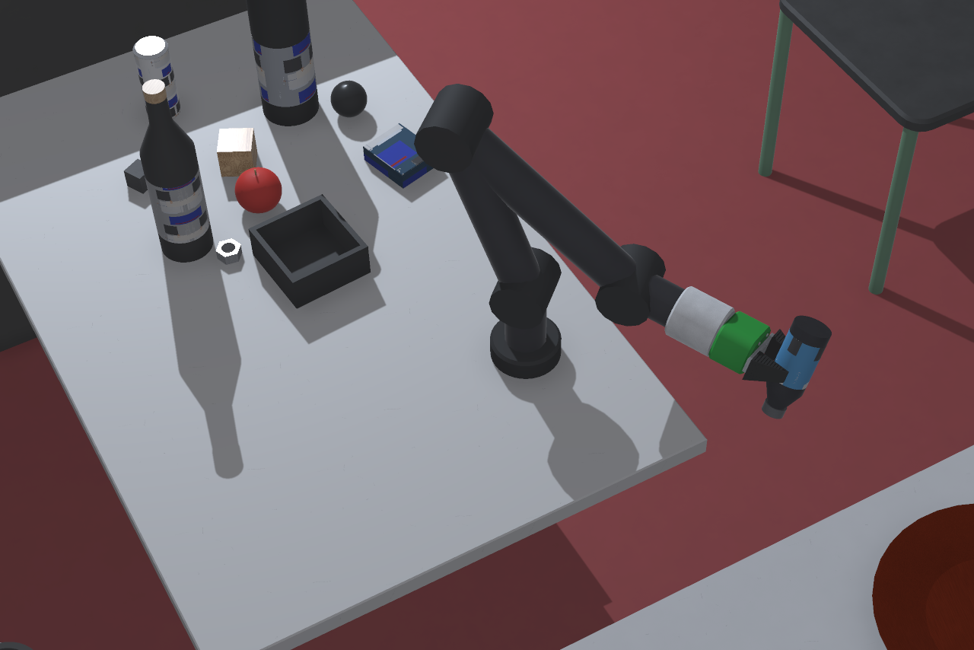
Report the point-to-point distance between the cube located at (135,176) and the can located at (157,68). Give it in m. Tell me briefly.
Close to 0.17 m.
What's the z-distance of the can located at (157,68) from the camera, in m? Tell me briefly.
Roughly 2.62 m from the viewpoint.
The cube located at (135,176) is how far from the camera, in m? Tell me briefly.
2.58 m.
Distance from the point at (156,58) to the ball located at (348,99), in m? Tell me briefly.
roughly 0.29 m
How far from the camera would you say the nut located at (228,247) is, in m? Tell me briefly.
Roughly 2.52 m.
At what distance from the camera does the ball located at (348,99) appear, in m? Tell me briefly.
Maybe 2.67 m.
Tell me the distance between the camera and the point at (768,423). Give it in m. Tell me briefly.
Around 3.20 m.
How far does the point at (149,41) lie from the point of view of this shot, in m? Tell me briefly.
Its depth is about 2.63 m.
